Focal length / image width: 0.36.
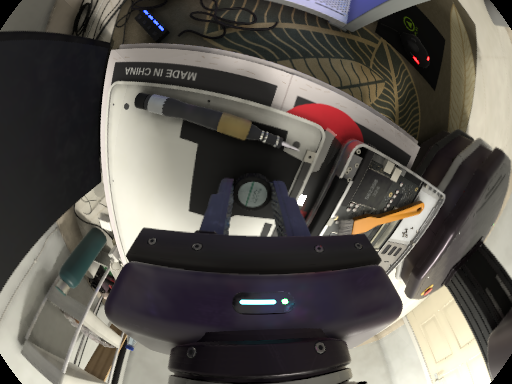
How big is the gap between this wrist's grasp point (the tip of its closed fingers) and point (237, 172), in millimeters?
25

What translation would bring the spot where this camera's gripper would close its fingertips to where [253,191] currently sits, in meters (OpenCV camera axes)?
(0.001, 0.002, -0.008)

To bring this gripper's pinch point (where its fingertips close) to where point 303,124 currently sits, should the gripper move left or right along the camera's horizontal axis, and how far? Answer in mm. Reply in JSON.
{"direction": "right", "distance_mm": 46}

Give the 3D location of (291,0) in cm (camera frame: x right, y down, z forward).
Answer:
(6.6, -35.7, 20.0)

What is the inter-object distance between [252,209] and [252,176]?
0.106ft

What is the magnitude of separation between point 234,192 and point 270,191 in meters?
0.031

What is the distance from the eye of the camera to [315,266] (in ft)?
0.207

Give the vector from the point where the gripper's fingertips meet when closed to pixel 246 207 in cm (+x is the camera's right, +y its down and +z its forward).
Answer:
(-0.5, 1.6, -0.1)

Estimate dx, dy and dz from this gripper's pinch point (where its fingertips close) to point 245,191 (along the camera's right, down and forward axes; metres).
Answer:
(-0.006, 0.002, -0.009)

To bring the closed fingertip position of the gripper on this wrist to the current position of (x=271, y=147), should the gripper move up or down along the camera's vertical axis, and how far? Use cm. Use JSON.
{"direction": "up", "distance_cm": 3.9}

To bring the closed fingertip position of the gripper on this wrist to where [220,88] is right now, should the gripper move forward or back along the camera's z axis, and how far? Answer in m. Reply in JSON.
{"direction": "back", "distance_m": 0.025}

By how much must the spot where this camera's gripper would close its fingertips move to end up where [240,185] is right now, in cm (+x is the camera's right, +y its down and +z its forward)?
(-1.0, -0.3, -1.1)

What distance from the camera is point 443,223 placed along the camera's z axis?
0.212m

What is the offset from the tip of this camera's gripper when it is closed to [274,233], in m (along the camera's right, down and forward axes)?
(0.025, 0.051, 0.047)

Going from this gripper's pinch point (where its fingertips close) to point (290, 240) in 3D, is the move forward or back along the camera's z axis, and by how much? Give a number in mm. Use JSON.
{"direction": "back", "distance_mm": 88}

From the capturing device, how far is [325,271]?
2.50 inches

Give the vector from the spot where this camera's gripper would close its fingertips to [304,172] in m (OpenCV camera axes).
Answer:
(0.051, -0.017, 0.011)

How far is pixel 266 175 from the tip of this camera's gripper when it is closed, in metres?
0.024

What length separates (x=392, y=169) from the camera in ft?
0.524

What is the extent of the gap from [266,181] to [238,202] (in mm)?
31
